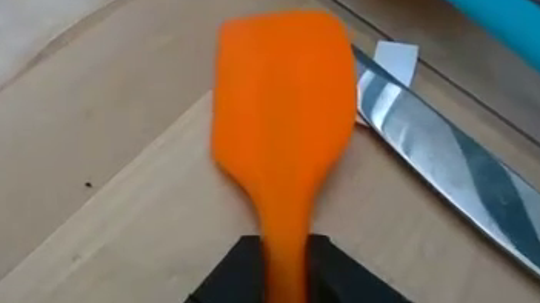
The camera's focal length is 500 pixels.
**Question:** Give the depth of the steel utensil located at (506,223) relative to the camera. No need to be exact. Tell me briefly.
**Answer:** 104 mm from the camera.

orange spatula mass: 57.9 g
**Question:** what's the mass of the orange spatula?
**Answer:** The orange spatula's mass is 57.9 g.

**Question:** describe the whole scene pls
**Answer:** A wrist or gripper camera looks down at an orange spatula lying on a light wooden-looking surface, its handle running between two dark gripper fingers at the bottom. A shiny metal utensil runs off to the right, with a small whitish piece of something near its end. Part of a bright blue object shows in the top right corner.

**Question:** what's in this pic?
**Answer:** An orange spatula on a pale wood-like surface, with a shiny metal utensil next to it and dark gripper fingers at the bottom edge.

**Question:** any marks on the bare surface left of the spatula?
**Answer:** Yes, there's a small dark speck on it.

